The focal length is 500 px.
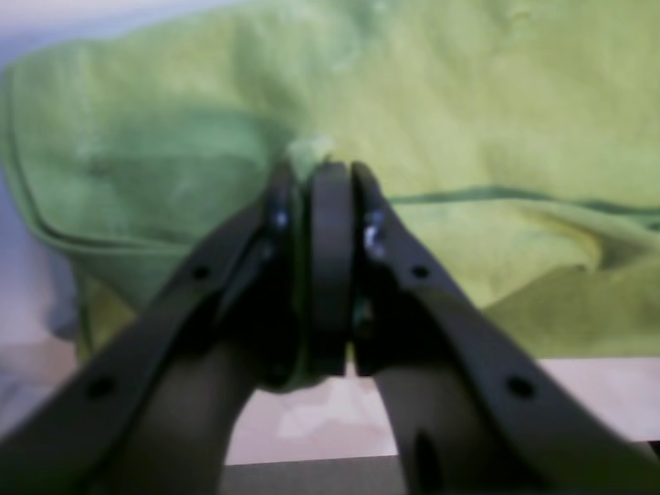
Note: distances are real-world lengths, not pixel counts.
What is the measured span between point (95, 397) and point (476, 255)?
11.6 centimetres

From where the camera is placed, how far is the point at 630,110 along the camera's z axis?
5.83 inches

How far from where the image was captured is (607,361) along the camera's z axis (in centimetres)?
18.1

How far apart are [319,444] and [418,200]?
127 millimetres

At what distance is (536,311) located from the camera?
0.555 feet

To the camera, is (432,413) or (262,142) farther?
(262,142)

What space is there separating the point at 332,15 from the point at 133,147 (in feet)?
0.228

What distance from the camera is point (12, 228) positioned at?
194 millimetres

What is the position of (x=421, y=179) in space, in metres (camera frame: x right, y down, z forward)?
(0.028, -0.021, 0.151)

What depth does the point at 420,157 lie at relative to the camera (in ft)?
0.489

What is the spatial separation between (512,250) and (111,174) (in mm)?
123

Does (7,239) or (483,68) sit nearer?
(483,68)

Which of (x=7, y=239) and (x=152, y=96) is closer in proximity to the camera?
(x=152, y=96)

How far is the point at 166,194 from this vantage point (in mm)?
148

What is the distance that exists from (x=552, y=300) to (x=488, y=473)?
119 mm

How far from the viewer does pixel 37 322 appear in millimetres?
213

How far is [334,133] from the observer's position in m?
0.144

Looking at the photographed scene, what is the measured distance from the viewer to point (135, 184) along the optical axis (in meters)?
0.148

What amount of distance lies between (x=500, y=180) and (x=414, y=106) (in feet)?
0.116

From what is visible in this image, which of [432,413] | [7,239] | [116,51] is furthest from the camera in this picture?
[7,239]

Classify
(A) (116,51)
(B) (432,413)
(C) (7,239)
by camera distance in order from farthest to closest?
1. (C) (7,239)
2. (A) (116,51)
3. (B) (432,413)

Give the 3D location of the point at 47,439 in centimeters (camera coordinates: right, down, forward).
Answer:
(-3.2, 2.1, 5.5)

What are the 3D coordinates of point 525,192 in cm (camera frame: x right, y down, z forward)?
(6.0, -1.7, 15.3)
